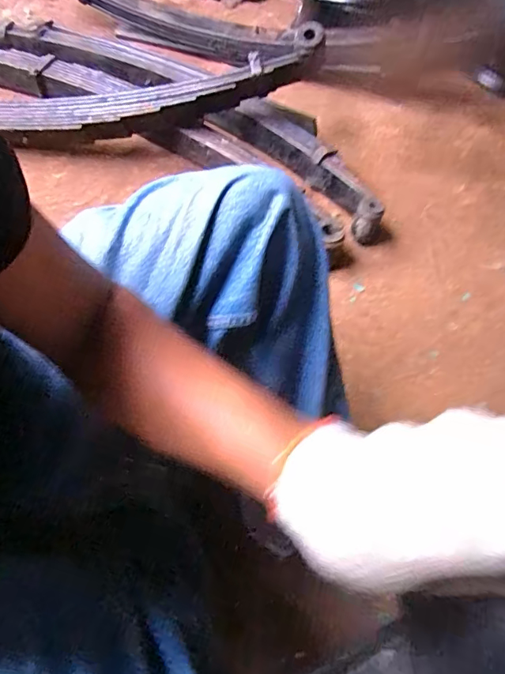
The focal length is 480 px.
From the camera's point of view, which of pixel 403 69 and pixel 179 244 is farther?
pixel 403 69

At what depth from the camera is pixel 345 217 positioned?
39.64 inches

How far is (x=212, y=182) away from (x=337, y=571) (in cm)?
34.5

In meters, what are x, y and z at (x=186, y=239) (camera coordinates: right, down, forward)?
(-0.062, -0.090, 0.437)

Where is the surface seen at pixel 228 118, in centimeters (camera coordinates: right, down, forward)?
(-5.6, -50.5, 108.0)

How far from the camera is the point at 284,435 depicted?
0.271 metres

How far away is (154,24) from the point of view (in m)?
1.224

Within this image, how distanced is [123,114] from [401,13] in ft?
2.285

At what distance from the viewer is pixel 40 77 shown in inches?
42.89

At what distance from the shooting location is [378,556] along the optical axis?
20.4 cm

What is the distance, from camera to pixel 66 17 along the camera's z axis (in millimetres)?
1368

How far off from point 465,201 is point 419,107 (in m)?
0.305

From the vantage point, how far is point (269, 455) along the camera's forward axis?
0.271 metres

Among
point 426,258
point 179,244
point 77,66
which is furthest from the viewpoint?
point 77,66

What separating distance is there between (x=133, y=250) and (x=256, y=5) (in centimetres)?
132.4

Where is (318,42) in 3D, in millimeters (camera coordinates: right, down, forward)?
(128, -571, 906)

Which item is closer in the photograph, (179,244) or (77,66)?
(179,244)

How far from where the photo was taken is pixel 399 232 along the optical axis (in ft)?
3.297

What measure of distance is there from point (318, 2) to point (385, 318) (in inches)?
32.66

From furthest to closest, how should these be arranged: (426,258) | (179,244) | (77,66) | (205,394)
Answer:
(77,66) → (426,258) → (179,244) → (205,394)

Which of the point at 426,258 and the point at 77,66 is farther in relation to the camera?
the point at 77,66

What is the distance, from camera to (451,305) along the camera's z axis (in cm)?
93.0

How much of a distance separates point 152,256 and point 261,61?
2.247ft
